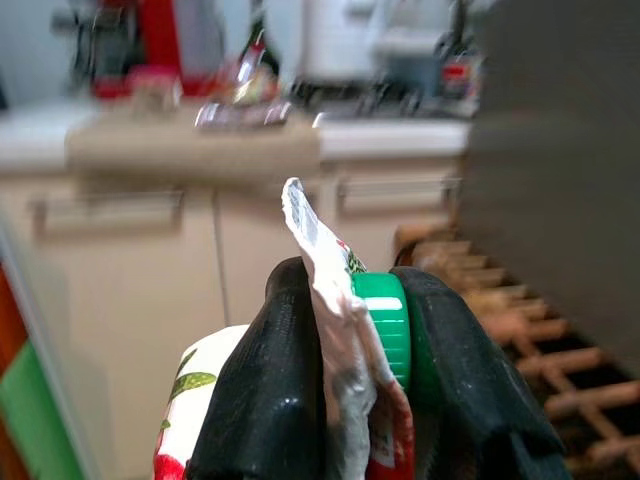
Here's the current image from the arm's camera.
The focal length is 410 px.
Depth estimate for the point at (30, 341), please. Use millimeters. 654 mm.
farther from camera: the point at (239, 284) or the point at (76, 170)? The point at (239, 284).
Which one is deeper in the image, the point at (40, 207) or the point at (396, 76)? The point at (396, 76).
Depth to the point at (587, 423), please. Use millimeters. 349 mm.
Find the depth of the point at (76, 204). Use millimeters. 566 mm.
How distant is the point at (587, 423) from the point at (40, 207)? Use millimeters. 682 mm.
Q: distance between the point at (76, 170) and the point at (396, 76)? Use millimeters. 708 mm.
